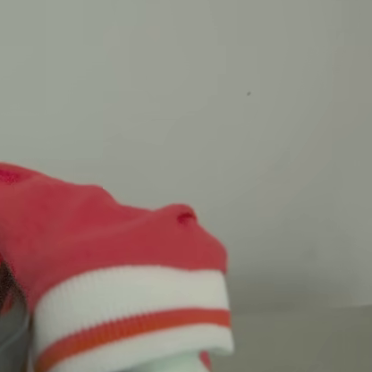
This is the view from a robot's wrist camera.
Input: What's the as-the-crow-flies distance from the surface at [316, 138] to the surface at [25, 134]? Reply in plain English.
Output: The Euclidean distance from the surface at [316, 138] to the surface at [25, 134] measures 0.39 m.
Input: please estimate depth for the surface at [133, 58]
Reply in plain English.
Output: The camera sees the surface at [133, 58] at a depth of 0.47 m.
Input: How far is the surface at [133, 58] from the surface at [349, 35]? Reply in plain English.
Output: The distance of the surface at [133, 58] from the surface at [349, 35] is about 0.27 m.
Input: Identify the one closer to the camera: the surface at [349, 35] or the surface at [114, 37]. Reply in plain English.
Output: Measured from the camera, the closer of the surface at [349, 35] and the surface at [114, 37] is the surface at [114, 37].
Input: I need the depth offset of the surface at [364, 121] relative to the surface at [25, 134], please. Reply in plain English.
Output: Compared with the surface at [25, 134], the surface at [364, 121] is farther from the lens by 0.23 m.
